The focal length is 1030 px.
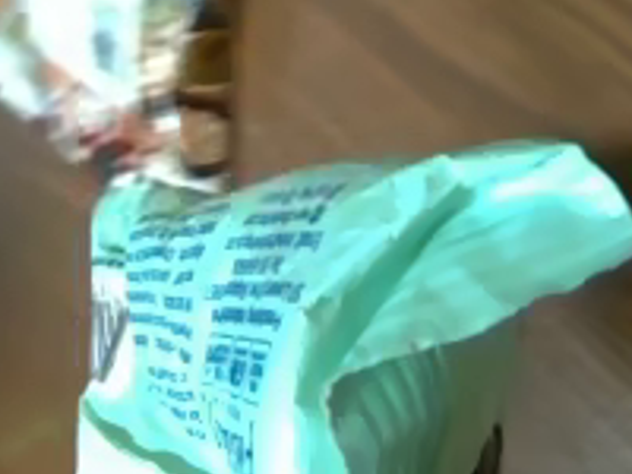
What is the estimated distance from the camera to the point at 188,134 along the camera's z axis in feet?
0.844

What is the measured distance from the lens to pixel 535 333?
0.646ft

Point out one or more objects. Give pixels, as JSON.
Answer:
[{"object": "packet", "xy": [289, 368]}]

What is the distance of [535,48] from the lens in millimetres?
187

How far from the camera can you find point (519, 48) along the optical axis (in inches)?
7.45

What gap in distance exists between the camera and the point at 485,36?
0.195m

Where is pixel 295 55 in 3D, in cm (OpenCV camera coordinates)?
(-0.4, -4.3, 23.9)

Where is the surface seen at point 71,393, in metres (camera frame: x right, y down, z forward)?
(-0.082, 0.052, 0.356)

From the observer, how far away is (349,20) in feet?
0.735

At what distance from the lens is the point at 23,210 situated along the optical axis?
1.203 feet

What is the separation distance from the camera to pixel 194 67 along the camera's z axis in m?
0.252
